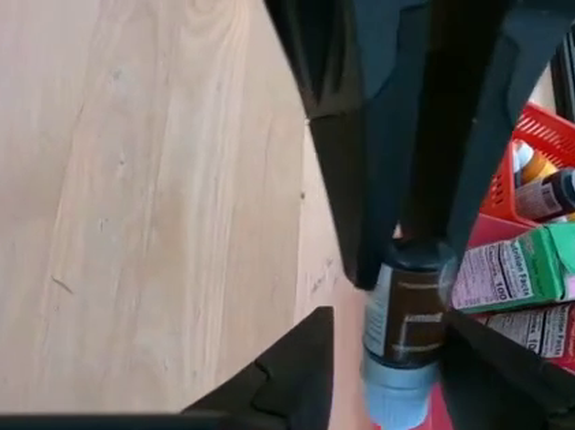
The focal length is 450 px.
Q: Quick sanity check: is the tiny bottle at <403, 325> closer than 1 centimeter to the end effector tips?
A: Nope.
